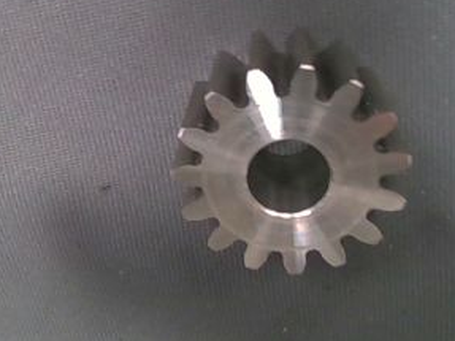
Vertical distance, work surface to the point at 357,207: 1.8 centimetres
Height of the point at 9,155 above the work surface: 0.0 centimetres
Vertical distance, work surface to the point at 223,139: 1.8 centimetres
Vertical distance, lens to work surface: 12.2 centimetres
